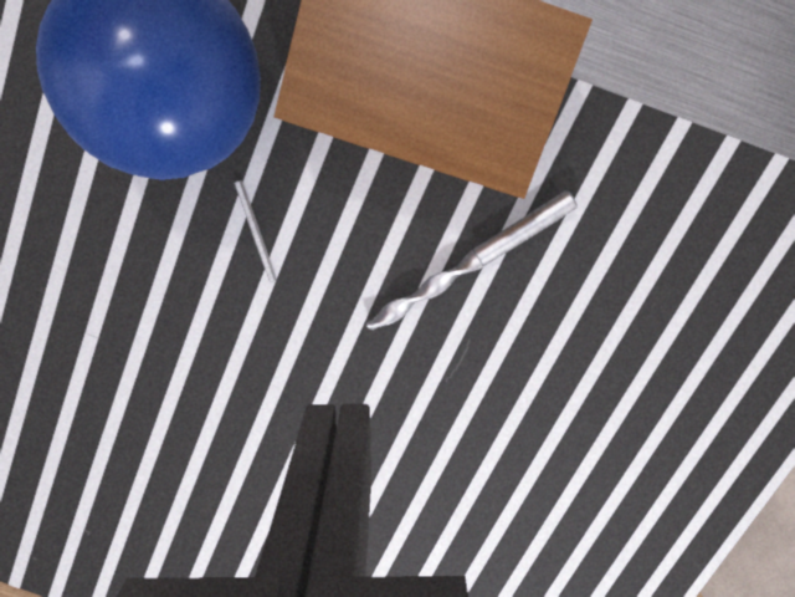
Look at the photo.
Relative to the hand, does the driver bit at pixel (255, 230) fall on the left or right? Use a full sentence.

Relative to the gripper, the driver bit at pixel (255, 230) is on the left.

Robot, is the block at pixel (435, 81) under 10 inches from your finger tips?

yes

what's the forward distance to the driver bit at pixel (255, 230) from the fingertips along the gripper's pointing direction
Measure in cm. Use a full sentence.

The approach depth from the fingertips to the driver bit at pixel (255, 230) is about 15 centimeters.

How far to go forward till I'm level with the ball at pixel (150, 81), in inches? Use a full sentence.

The remaining forward travel before the fingers are even with the ball at pixel (150, 81) is 4 inches.

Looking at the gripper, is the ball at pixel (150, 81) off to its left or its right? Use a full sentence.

The ball at pixel (150, 81) is positioned to the gripper's left.

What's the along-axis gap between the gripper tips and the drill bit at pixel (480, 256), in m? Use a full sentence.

The forward distance from the fingertips along the gripper's pointing direction to the drill bit at pixel (480, 256) is 0.14 meters.

